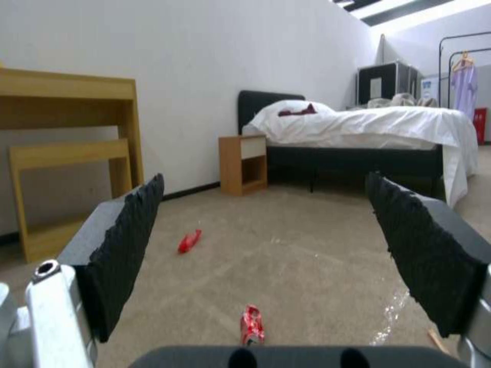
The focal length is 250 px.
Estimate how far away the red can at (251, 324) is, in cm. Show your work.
True size ≈ 7.3 cm
Opposite edges: (240, 325), (263, 324)
Apparent size = √((263 − 240)² + (325 − 324)²) = 23 px
Distance from the camera = focal length × true size / apparent size = 250 × 7.3 / 23 = 79.3 cm
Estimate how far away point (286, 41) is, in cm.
355.4
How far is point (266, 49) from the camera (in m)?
3.287
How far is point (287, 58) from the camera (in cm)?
359.2
